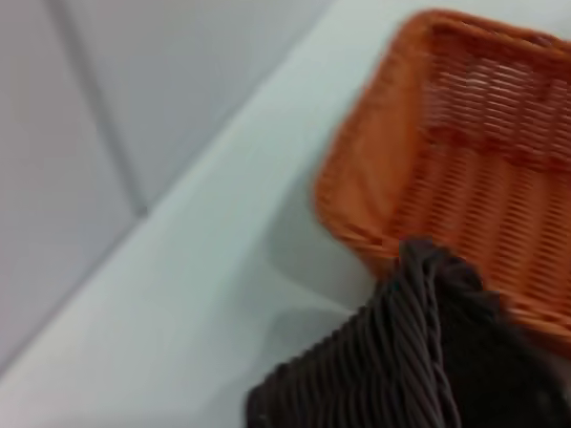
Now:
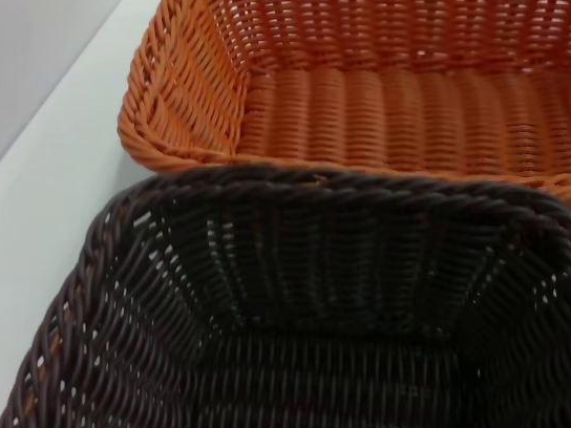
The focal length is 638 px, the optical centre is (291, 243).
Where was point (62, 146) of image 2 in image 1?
[291, 110]
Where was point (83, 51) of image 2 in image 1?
[316, 29]
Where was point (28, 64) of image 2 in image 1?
[280, 35]
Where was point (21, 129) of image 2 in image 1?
[260, 88]
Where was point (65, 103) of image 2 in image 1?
[297, 73]
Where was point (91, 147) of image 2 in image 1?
[315, 117]
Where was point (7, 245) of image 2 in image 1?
[241, 184]
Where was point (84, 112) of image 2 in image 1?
[312, 85]
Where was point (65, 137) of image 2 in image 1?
[295, 104]
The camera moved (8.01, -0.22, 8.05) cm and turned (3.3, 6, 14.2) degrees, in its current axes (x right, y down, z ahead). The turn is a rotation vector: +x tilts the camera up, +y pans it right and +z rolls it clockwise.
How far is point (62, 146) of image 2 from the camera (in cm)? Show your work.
Same point in image 1: (291, 110)
Lens distortion: small
With the camera's turn undone = (291, 110) rotated by (-3.3, -6, -14.2) degrees = (197, 159)
Disparity in x = 197 − 62 = 135 px
Pixels from centre = 197 − 291 = -94 px
Depth = (focal length × move right − pixels from centre × move ahead) ÷ disparity = (638 × 8.01 − (-94) × 8.05) ÷ 135 = (5110.38 − (-756.7)) ÷ 135 = 5867.08 ÷ 135 = 43.5 cm
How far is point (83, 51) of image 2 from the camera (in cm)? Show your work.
Same point in image 1: (316, 29)
Lens distortion: small
With the camera's turn undone = (316, 29) rotated by (-3.3, -6, -14.2) degrees = (202, 76)
Disparity in x = 202 − 83 = 119 px
Pixels from centre = 202 − 291 = -89 px
Depth = (focal length × move right − pixels from centre × move ahead) ÷ disparity = (638 × 8.01 − (-89) × 8.05) ÷ 119 = (5110.38 − (-716.45)) ÷ 119 = 5826.83 ÷ 119 = 49.0 cm
